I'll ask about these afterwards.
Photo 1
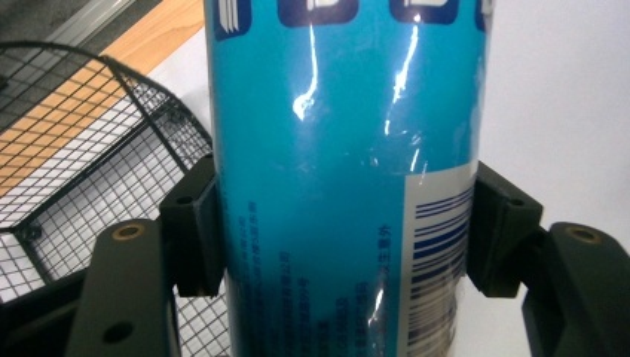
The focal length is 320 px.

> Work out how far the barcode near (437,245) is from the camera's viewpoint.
0.071 meters
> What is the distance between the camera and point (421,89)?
0.061 meters
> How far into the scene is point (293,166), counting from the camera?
0.064 meters
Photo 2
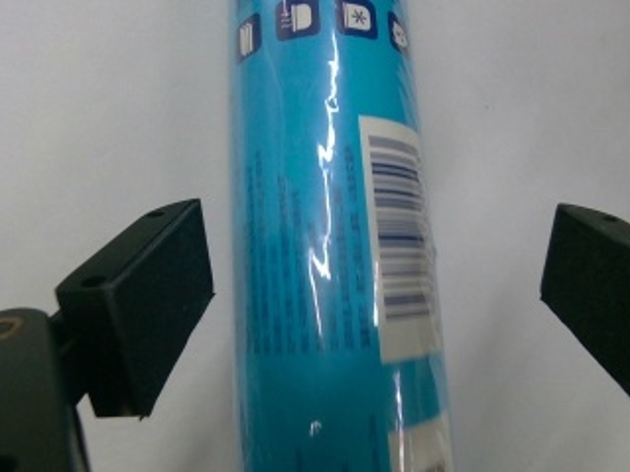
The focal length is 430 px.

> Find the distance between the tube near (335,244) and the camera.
0.101 meters
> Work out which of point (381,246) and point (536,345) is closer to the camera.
point (381,246)
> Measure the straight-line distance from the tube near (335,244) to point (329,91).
0.039 meters
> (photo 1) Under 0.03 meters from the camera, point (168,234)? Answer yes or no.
no
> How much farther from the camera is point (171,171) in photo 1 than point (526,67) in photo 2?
0.118 meters
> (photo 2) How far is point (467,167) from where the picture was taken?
0.164 meters
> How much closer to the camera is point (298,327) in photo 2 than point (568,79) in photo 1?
0.174 meters
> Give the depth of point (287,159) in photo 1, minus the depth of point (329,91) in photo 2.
-0.044 meters
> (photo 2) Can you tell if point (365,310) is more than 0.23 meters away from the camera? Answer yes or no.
no
